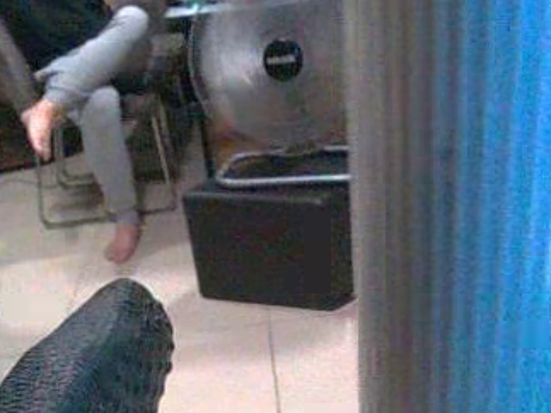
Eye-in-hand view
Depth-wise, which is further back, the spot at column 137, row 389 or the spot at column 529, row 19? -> spot at column 137, row 389
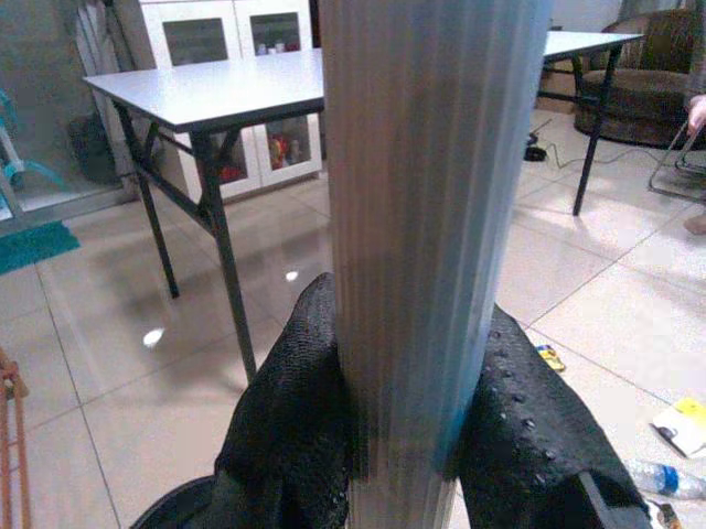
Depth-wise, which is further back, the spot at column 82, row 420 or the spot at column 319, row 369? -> spot at column 82, row 420
